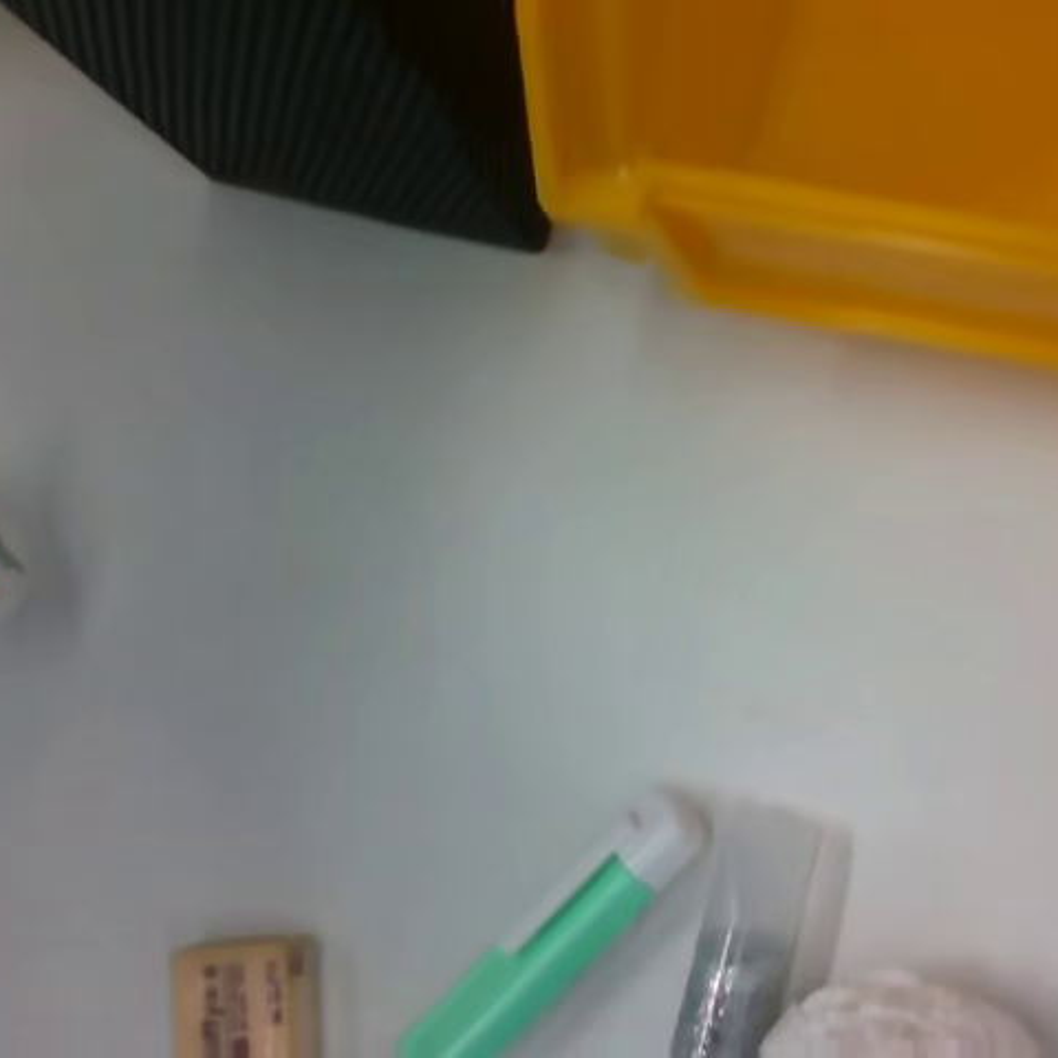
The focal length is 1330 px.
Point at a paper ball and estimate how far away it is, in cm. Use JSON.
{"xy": [889, 1026], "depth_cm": 18.7}
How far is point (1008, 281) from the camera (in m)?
0.174
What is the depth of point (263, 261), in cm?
25.5
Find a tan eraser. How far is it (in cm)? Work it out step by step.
Pixel: (250, 1003)
Endpoints: (170, 996), (320, 996)
Apparent size = 320 - 170 = 150 px
True size ≈ 2.4 cm
Depth = focal length × true size / apparent size = 1330 × 2.4 / 150 = 21.3 cm
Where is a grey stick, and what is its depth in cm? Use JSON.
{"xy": [741, 951], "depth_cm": 21.3}
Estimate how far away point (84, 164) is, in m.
0.267
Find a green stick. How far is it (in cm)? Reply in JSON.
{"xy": [556, 937], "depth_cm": 21.2}
